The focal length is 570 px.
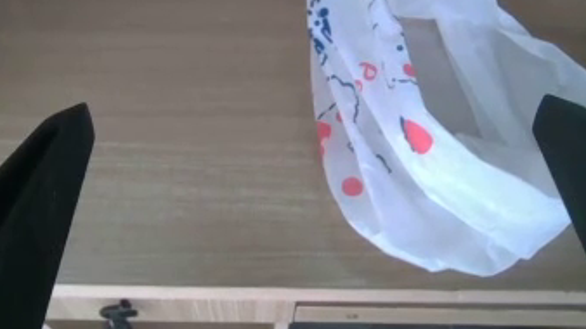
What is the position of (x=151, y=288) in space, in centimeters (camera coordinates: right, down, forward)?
(-9.7, 8.5, 39.3)

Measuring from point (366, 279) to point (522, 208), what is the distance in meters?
0.11

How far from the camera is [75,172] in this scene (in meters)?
0.11

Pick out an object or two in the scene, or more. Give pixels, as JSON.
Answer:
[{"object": "bag", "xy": [423, 99]}]

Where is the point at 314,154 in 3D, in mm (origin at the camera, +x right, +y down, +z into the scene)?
(15, -7, 459)

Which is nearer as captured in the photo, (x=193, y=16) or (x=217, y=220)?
(x=217, y=220)

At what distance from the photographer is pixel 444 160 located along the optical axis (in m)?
0.36

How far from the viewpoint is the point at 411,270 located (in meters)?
0.41

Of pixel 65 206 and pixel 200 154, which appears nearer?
pixel 65 206

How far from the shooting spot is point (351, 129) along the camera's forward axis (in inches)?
16.27

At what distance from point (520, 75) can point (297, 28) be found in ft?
0.64

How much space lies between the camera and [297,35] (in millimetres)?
526

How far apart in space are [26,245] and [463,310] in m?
0.41

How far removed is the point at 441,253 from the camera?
0.38 m

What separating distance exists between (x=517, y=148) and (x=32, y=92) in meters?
0.39

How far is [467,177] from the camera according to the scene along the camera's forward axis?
35.6 centimetres

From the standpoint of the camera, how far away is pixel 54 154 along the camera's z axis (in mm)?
101

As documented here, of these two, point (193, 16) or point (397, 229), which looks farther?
point (193, 16)
